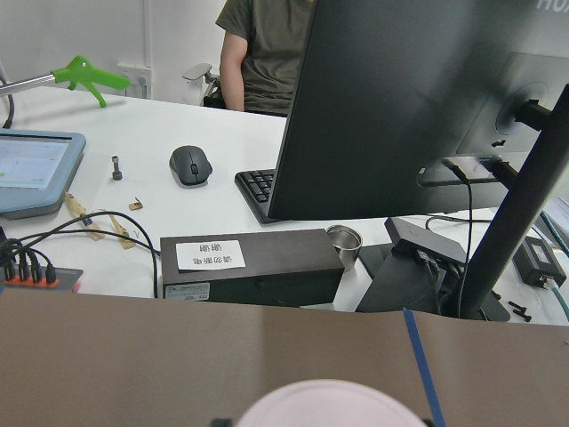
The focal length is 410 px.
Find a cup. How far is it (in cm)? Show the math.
Position in the image: (347, 239)
Opposite edges: (339, 225), (355, 259)
Size in the image = √((355 - 339)² + (259 - 225)²) = 38 px
Actual size ≈ 5.9 cm
Distance = focal length × actual size / size in the image = 410 × 5.9 / 38 = 63.7 cm
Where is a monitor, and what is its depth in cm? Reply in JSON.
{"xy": [412, 86], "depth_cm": 39.9}
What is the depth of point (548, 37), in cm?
40.9
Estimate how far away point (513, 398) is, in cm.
37.6
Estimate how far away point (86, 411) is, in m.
0.308
